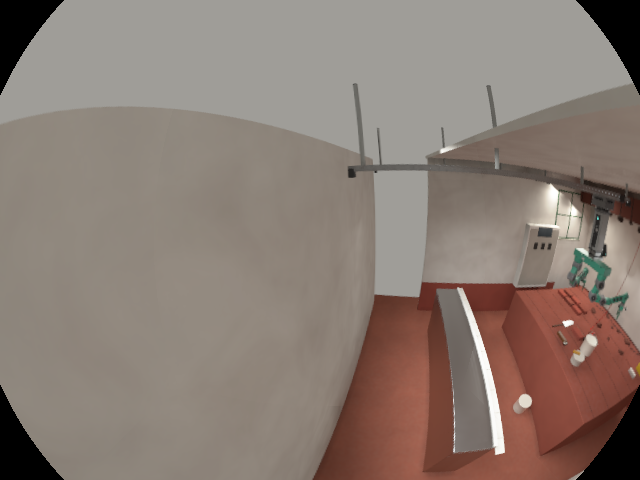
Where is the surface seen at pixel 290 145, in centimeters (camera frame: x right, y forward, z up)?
(-10.8, 71.7, 34.6)

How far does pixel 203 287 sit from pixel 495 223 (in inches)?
144.20

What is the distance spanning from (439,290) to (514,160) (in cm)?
196.6

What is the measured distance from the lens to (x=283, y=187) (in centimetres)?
69.2

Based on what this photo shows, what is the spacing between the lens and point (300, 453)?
0.831 m

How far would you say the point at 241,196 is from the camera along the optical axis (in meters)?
0.501

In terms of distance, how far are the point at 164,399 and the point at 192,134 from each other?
53.6cm

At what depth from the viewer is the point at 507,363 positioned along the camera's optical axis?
177.1cm

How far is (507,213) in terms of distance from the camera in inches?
93.08

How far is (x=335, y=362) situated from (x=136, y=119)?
1714mm

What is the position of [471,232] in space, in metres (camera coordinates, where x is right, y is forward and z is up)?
(2.347, 2.696, 0.116)

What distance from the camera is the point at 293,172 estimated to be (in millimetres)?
751

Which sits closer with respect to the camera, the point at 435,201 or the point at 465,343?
the point at 465,343

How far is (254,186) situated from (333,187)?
73.3 centimetres

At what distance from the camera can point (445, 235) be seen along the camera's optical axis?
9.428 feet

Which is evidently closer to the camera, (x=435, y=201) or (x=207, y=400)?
(x=207, y=400)

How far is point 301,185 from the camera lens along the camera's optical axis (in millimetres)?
819

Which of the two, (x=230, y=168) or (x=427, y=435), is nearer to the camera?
(x=230, y=168)

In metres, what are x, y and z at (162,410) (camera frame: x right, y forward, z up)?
(-0.313, 0.237, -0.339)

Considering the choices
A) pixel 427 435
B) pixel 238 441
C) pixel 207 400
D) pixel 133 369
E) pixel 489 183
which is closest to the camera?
pixel 133 369

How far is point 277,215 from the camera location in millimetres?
666

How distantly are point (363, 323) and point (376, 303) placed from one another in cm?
121.3

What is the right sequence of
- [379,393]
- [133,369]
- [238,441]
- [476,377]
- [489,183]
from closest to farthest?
[133,369]
[238,441]
[476,377]
[379,393]
[489,183]
